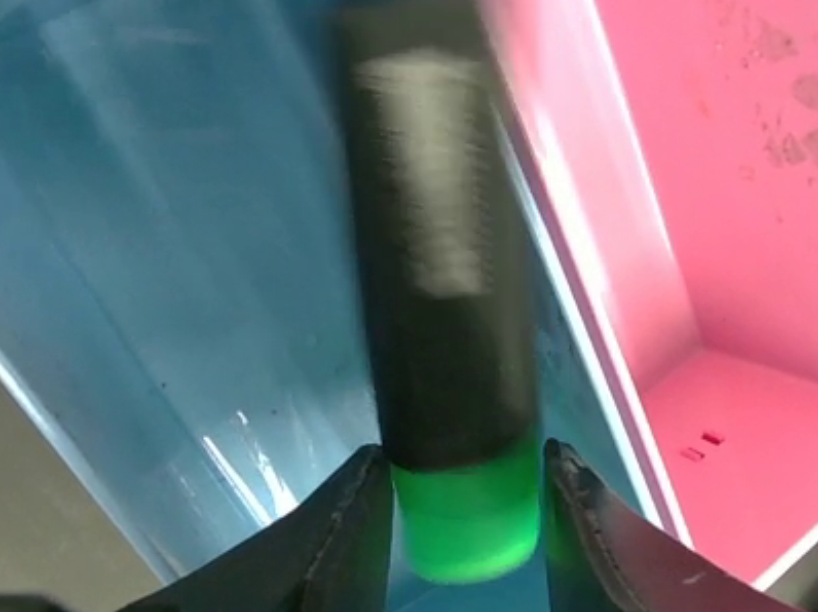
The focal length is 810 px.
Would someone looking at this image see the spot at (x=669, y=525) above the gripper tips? no
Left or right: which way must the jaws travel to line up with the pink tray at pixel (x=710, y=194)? right
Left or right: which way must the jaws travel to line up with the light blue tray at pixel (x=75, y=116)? left
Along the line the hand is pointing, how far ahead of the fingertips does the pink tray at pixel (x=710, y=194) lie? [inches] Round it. 3
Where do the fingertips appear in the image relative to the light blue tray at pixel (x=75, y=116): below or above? below
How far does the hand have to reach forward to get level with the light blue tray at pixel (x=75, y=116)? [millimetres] 53
